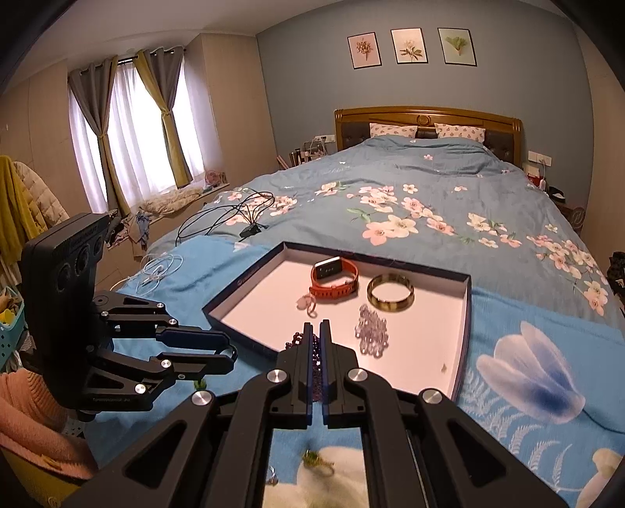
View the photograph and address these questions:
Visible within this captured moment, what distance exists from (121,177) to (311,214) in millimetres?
2230

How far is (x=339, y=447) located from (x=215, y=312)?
22.7cm

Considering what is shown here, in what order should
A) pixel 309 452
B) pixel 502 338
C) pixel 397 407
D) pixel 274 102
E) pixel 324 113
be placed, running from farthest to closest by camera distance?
pixel 274 102, pixel 324 113, pixel 502 338, pixel 309 452, pixel 397 407

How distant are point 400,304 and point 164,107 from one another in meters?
2.775

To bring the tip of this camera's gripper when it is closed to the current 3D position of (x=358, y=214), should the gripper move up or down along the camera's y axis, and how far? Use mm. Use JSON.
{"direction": "up", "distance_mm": 186}

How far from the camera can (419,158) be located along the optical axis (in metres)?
1.358

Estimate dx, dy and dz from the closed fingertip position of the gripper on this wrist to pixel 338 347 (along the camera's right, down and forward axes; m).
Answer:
(0.010, -0.003, -0.029)

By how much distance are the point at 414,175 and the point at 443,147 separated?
2.727 ft

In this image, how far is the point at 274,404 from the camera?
0.070 meters

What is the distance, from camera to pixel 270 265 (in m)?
0.386

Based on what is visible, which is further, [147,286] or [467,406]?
[147,286]

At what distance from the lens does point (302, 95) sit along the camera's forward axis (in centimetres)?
216.4

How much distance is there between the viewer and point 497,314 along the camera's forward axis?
0.231m

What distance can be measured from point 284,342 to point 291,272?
13.8cm

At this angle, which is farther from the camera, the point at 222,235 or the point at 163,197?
the point at 163,197

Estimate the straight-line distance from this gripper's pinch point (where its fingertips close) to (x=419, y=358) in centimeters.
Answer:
14.9

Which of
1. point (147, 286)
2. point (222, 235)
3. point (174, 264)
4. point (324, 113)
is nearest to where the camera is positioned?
point (147, 286)

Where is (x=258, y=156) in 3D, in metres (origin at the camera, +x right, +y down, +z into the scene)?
(-0.675, -1.377, 2.618)

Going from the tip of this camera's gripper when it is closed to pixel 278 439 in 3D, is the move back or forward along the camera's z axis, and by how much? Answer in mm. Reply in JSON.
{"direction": "forward", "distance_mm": 42}

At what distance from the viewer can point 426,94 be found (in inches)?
59.91

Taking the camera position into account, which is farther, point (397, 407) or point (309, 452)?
point (309, 452)

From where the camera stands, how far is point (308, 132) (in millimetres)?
2428

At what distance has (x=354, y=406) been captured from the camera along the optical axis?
69 mm

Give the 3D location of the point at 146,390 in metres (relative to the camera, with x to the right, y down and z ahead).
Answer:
(-0.098, 0.070, 0.102)

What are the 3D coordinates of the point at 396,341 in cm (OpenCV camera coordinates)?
(8.9, 7.6, 24.1)

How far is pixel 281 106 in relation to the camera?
238.2 cm

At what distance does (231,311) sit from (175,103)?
280.3 centimetres
